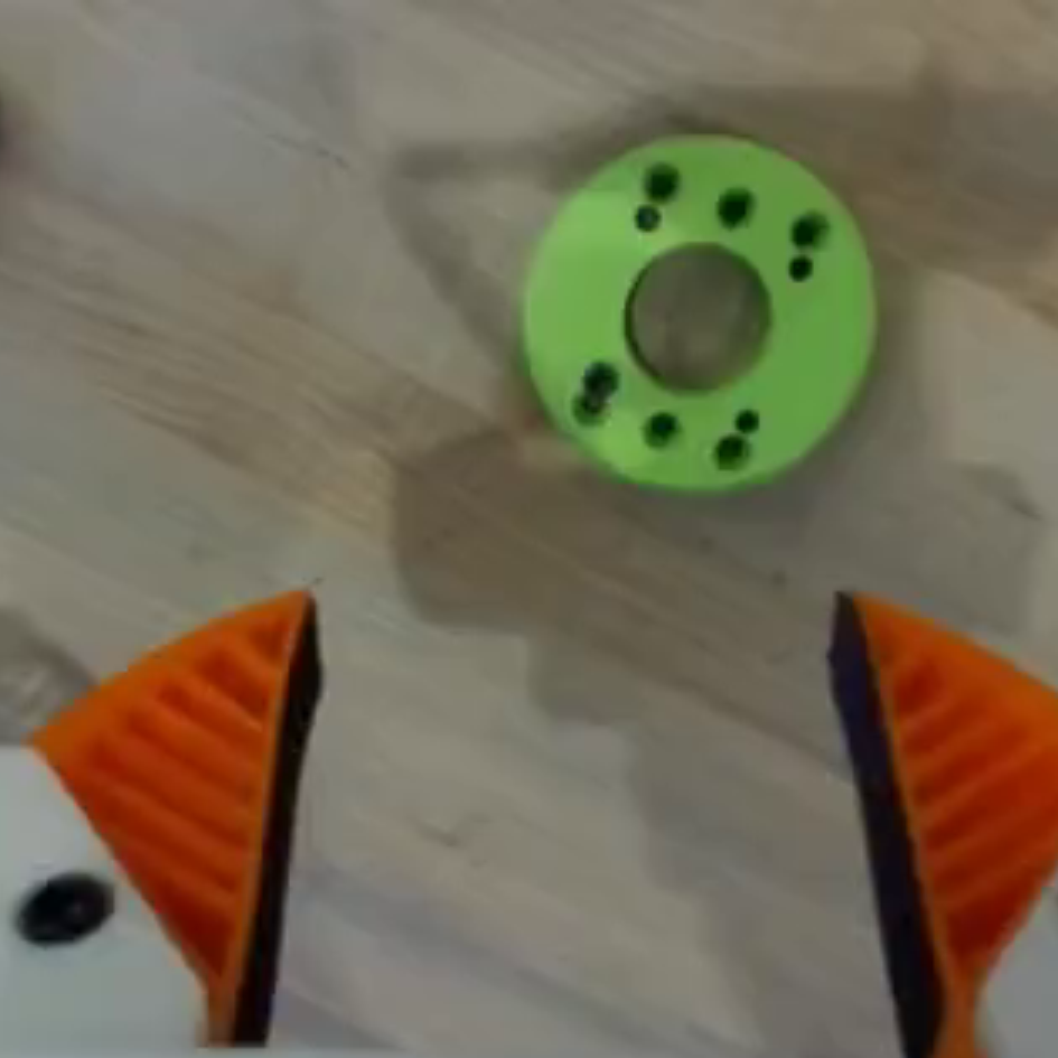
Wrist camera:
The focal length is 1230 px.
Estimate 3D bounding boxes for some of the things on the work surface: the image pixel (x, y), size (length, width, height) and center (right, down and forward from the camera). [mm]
green plastic ring: [760, 203]; [86, 85, 21]; [44, -55, 320] mm

